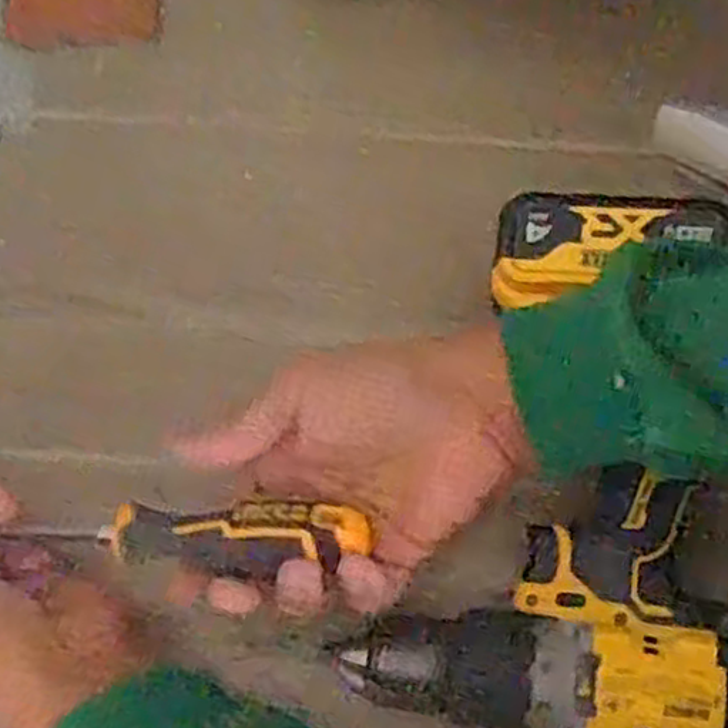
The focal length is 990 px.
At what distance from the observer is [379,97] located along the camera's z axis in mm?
600

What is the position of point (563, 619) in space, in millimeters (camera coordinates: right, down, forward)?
(89, 114, 430)

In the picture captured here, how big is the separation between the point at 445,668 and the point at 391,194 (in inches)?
10.81

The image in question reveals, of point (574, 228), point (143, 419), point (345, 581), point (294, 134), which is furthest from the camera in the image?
point (294, 134)

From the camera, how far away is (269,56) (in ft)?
2.000

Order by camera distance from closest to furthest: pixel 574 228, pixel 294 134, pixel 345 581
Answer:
pixel 345 581 → pixel 574 228 → pixel 294 134

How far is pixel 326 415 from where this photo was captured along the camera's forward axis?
0.418 meters

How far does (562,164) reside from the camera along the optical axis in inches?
22.59

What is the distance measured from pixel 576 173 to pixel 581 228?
0.434ft

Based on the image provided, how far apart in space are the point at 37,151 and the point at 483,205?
26.0 centimetres

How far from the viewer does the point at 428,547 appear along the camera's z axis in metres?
0.420

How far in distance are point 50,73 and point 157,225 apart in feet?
0.417

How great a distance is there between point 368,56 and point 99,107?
0.163 m

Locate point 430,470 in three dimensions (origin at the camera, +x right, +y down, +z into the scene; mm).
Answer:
(28, 45, 412)

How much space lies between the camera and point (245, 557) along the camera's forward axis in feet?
1.384

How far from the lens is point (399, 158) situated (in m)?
0.586

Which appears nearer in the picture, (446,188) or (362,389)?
(362,389)

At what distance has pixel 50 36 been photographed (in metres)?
0.625

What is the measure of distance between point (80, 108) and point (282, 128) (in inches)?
4.80

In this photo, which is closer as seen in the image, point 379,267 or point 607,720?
point 607,720

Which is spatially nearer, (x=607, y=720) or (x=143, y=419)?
(x=607, y=720)

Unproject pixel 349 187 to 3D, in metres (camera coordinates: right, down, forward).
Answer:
(-0.007, -0.101, 0.582)

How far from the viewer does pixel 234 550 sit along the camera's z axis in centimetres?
42.2
